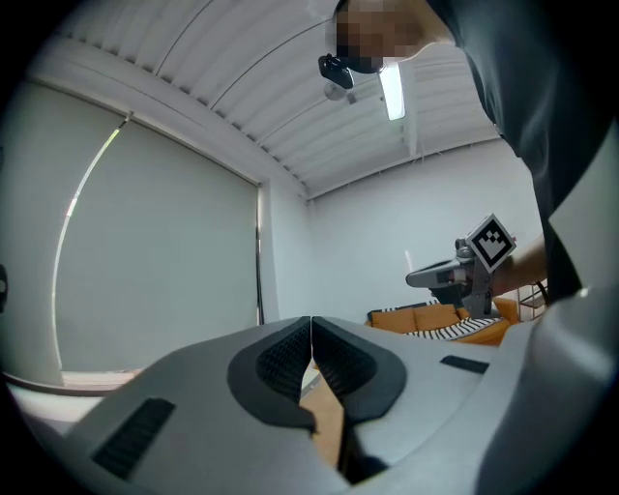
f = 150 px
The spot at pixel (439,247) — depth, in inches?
60
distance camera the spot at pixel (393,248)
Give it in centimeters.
185
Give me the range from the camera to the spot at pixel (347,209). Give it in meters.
2.31
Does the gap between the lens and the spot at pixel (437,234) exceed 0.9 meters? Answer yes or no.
yes
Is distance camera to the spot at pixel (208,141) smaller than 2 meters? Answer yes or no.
yes
